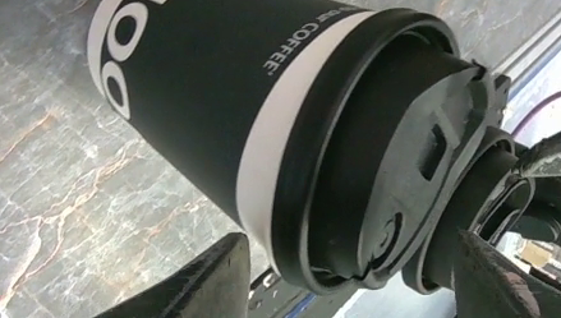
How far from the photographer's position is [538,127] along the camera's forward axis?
0.695 metres

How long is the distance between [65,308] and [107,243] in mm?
33

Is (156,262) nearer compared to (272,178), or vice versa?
(272,178)

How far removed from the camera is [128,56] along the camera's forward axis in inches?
7.15

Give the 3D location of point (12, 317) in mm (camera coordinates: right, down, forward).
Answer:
(-105, 63, 234)

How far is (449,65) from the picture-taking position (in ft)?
0.475

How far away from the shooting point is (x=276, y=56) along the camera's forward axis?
0.471 feet

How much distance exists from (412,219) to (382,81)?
0.165ft

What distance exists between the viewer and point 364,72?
0.452 feet

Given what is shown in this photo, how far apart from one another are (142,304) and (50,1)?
0.130m

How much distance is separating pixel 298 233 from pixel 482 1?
362mm

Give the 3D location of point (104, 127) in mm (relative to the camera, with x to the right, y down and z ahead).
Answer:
(-67, -12, 227)

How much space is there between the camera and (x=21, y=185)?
21.2cm

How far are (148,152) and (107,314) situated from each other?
0.158 m

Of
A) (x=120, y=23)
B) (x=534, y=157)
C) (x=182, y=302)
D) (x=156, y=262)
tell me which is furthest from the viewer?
(x=156, y=262)

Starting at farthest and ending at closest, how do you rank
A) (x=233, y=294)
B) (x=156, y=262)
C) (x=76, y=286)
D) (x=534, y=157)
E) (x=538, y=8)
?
1. (x=538, y=8)
2. (x=156, y=262)
3. (x=76, y=286)
4. (x=534, y=157)
5. (x=233, y=294)

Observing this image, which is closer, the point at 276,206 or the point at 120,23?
the point at 276,206

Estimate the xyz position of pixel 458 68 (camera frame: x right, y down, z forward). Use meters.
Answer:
(0.049, -0.025, 0.146)

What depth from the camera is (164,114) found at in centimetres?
16.8

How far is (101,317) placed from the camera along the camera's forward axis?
95mm

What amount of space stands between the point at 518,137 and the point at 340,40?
0.575 meters

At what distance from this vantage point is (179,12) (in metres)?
0.174

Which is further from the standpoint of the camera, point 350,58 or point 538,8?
point 538,8
